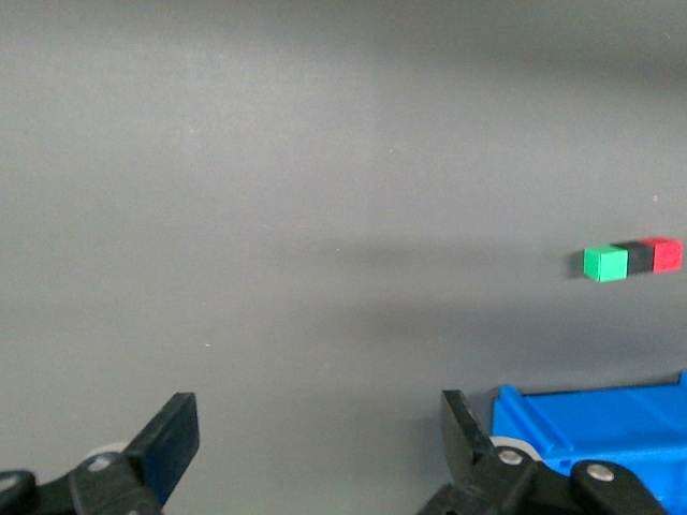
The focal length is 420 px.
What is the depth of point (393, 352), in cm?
55.9
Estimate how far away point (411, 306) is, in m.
0.545
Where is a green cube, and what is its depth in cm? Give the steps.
Position in the image: (604, 262)
Endpoints: (605, 246), (605, 281)
Size in the image = 281 − 246 = 35 px
Actual size ≈ 4.6 cm
Depth = focal length × actual size ÷ size in the image = 420 × 4.6 ÷ 35 = 55.2 cm
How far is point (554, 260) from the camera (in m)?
0.545
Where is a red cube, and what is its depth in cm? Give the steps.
Position in the image: (667, 249)
Endpoints: (661, 237), (661, 271)
Size in the image = 271 − 237 = 34 px
Actual size ≈ 4.5 cm
Depth = focal length × actual size ÷ size in the image = 420 × 4.5 ÷ 34 = 55.6 cm
